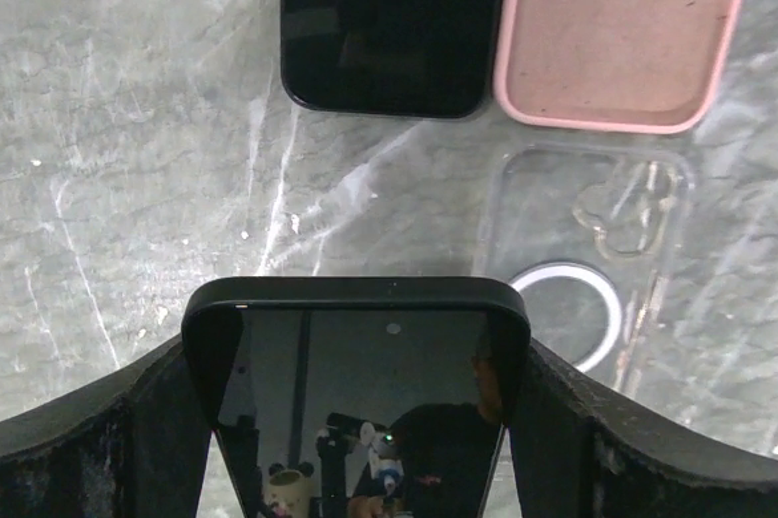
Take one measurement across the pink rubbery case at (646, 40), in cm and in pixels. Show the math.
True size: about 7.7 cm
Edge pixels: (498, 40), (730, 40)
Apparent size = 730 - 498 = 232 px
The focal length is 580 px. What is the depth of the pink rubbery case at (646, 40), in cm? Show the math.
Depth = focal length * true size / apparent size = 580 * 7.7 / 232 = 19.2 cm
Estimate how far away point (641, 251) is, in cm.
22.7
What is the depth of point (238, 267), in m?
0.226
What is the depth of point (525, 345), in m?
0.122
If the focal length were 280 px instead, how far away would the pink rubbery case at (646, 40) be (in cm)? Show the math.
Depth = focal length * true size / apparent size = 280 * 7.7 / 232 = 9.3 cm
